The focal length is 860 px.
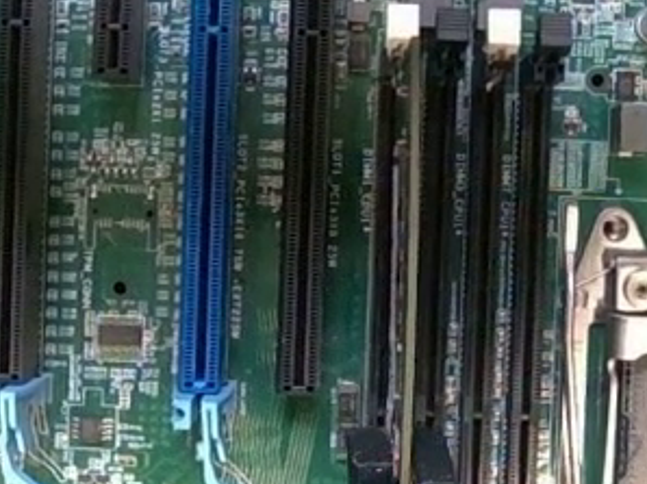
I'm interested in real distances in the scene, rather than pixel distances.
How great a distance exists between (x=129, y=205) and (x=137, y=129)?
17 mm

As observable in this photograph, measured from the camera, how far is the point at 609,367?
18.3cm

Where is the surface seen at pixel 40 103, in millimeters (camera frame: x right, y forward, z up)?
(-60, 182, 30)

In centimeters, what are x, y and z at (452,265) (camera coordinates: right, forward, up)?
(2.8, 18.3, -0.5)

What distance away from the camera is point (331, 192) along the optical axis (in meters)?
0.185

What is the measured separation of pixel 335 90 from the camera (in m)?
0.184

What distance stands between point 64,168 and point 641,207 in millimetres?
126

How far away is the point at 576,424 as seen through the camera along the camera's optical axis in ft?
0.603

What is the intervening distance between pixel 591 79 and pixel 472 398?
0.074 m

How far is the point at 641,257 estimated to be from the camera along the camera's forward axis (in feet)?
0.598

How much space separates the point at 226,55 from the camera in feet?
0.577

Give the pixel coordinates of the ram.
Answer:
(411, 335)

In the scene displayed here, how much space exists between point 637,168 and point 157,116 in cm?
10.5

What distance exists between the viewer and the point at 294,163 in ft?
0.590

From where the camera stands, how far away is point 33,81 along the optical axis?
7.08 inches
